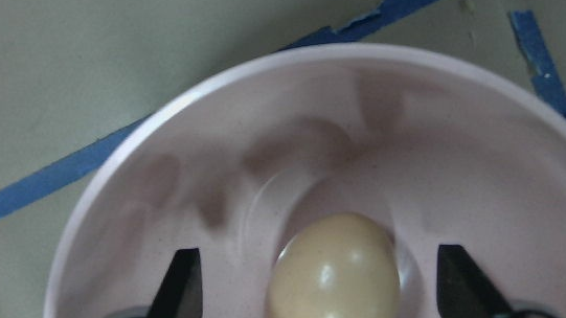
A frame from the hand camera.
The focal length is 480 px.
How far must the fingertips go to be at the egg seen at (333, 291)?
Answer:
0.4in
